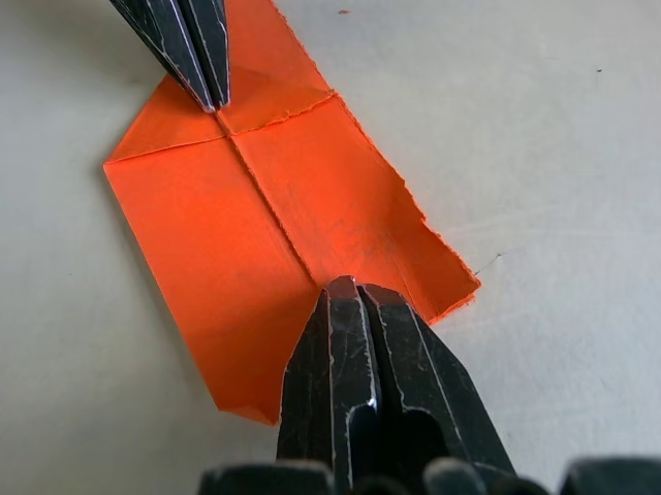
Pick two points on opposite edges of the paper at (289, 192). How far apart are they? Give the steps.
True size: about 7.5 cm
Edge pixels: (160, 288), (366, 136)
Apparent size = sqrt((366 - 160)^2 + (288 - 136)^2) = 256 px
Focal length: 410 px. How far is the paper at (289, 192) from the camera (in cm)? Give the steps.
Distance = focal length * true size / apparent size = 410 * 7.5 / 256 = 12.0 cm
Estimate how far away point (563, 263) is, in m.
0.12
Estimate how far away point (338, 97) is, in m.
0.13
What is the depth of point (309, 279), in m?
0.11
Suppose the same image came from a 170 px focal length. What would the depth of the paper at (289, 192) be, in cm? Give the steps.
Distance = focal length * true size / apparent size = 170 * 7.5 / 256 = 5.0 cm
